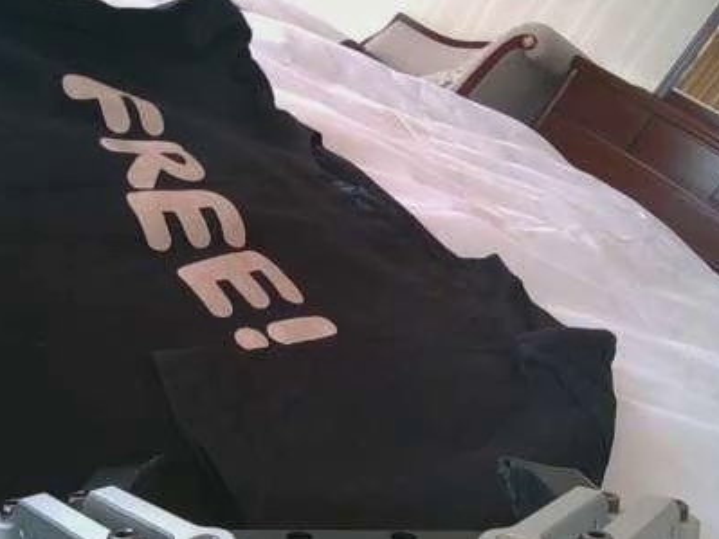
Query: What distance separates point (471,76) from the camera? In metres, please. Format: JSON
Result: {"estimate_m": 2.965}
Query: Calculate the distance from point (287,332) to point (705,145). In metres, please. Format: JSON
Result: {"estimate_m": 2.833}
Query: When you look at this picture and think about how far things are from the camera, which would you say is nearer, point (332,116) or point (202,132)? Format: JSON
Result: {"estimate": "point (202,132)"}
